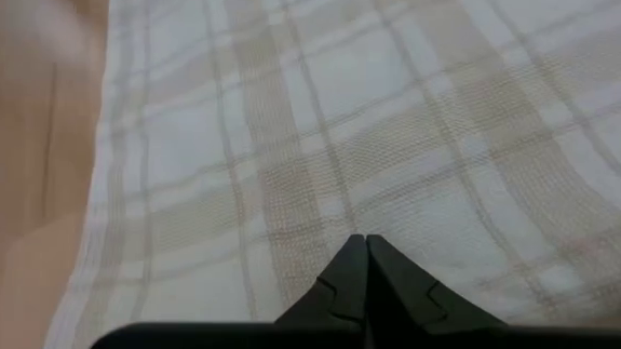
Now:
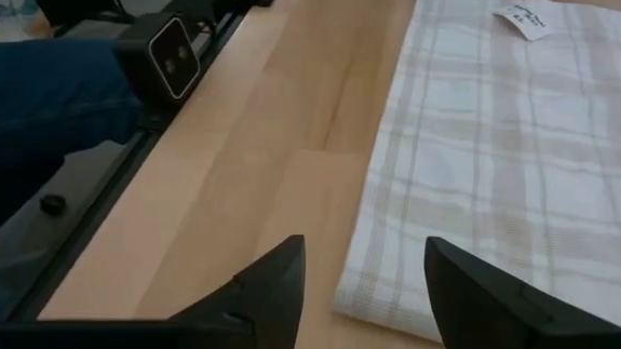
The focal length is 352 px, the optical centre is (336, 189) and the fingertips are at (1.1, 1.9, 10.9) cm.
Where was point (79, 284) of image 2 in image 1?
out of view
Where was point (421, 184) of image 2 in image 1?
[161, 185]
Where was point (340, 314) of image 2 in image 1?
out of view
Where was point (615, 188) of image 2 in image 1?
[402, 32]
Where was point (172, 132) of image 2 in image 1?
out of view
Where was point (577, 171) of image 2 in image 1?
[351, 38]
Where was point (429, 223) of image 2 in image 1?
[180, 240]
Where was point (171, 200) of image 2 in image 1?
out of view
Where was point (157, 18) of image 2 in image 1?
out of view
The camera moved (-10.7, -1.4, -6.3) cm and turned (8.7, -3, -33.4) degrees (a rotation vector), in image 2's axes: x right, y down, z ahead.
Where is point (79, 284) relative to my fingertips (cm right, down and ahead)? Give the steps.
Match in image 1: out of view, so can't triangulate
Estimated depth ≈ 17.4 cm
Right of the camera ≈ -12.9 cm
Down from the camera ≈ 4.8 cm
From the fingertips = (right, down, depth) - fingertips = (-12.9, 4.8, 17.4) - (1.1, 1.9, 10.9) = (-14.0, 2.9, 6.5) cm
Between the fingers? no
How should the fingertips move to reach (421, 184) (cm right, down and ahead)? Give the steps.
Match in image 1: (161, 185)
Lens distortion: small
Without the rotation = (161, 185) rotated by (-8.7, 3, 33.4) degrees = (199, 147)
Shift in x = 199 - 421 = -222 px
Pixels from centre = 199 - 336 = -137 px
Depth = (focal length * move right - pixels from centre * move ahead) / shift = (352 * (-10.7) - (-137) * (-6.3)) / (-222) = (-3766.4 - 863.1) / (-222) = -4629.5 / (-222) = 20.9 cm
Right of the camera = (x - centre x) * depth / focal length = (421 - 336) * 20.9 / 352 = 5.0 cm
Down from the camera = (y - centre y) * depth / focal length = (184 - 189) * 20.9 / 352 = -0.3 cm
From the fingertips = (right, down, depth) - fingertips = (5.0, -0.3, 20.9) - (1.1, 1.9, 10.9) = (3.9, -2.2, 10.0) cm
Between the fingers? no
